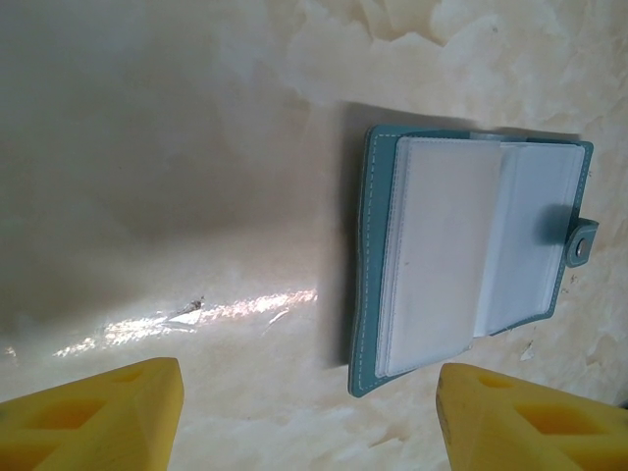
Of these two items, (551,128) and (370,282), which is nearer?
(370,282)

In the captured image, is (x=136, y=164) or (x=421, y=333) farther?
(x=421, y=333)

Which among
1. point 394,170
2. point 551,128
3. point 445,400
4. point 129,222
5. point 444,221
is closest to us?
point 445,400

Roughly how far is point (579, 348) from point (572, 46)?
208 mm

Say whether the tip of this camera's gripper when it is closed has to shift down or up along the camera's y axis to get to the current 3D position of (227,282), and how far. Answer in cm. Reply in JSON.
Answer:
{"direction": "up", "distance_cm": 2.0}

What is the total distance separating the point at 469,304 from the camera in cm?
17.8

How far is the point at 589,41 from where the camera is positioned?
7.63 inches

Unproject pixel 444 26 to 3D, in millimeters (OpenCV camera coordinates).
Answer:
(53, -82, 147)

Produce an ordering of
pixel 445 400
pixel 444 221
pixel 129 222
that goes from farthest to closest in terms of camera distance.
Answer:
pixel 444 221 > pixel 129 222 > pixel 445 400

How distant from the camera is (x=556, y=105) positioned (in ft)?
0.636

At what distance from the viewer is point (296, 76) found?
0.123 m

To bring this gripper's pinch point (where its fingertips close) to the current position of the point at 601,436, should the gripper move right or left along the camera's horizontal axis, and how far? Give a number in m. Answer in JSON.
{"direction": "right", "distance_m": 0.045}

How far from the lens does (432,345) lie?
169mm

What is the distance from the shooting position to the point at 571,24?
18.3cm

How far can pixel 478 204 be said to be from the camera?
16.6cm

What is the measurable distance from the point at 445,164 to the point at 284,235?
0.070 metres

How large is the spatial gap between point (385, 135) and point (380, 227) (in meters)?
0.032

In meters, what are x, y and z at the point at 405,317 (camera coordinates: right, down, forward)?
(0.040, 0.032, 0.156)

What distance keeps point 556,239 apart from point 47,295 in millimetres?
231

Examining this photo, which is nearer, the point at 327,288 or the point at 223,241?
the point at 223,241

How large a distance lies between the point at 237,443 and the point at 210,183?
3.91 inches

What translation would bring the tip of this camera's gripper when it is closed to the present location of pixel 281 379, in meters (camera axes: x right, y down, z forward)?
(-0.011, 0.020, 0.056)

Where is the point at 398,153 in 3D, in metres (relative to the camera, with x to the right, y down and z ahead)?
(0.032, -0.030, 0.135)

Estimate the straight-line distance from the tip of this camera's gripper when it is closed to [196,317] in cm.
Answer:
5.0

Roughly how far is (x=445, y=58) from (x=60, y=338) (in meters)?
0.164

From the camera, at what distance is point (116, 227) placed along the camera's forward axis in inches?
4.23

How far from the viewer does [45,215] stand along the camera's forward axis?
9.9 centimetres
